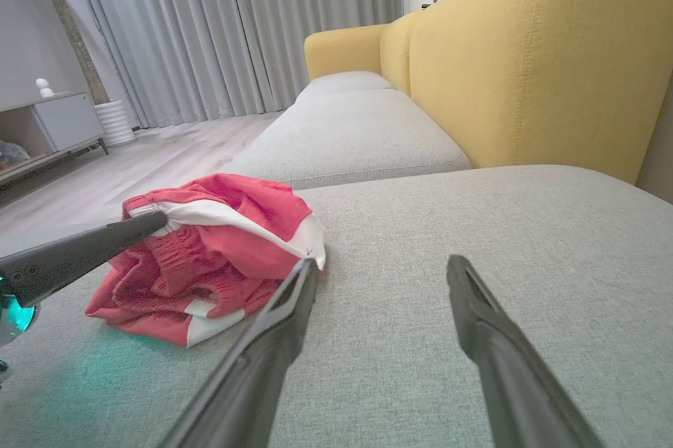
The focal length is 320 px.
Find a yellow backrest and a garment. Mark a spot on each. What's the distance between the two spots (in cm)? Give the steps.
Yellow backrest: pixel (542, 56), depth ≈ 52.2 cm
Garment: pixel (191, 279), depth ≈ 22.1 cm
Difference across the image ≈ 52.6 cm
Depth difference = 52.2 - 22.1 = 30.1 cm
Distance = √(difference across the image² + depth difference²) = √(52.6² + 30.1²) = 60.6 cm
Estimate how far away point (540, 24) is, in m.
0.51
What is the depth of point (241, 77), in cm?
328.5
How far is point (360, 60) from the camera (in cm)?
254.8
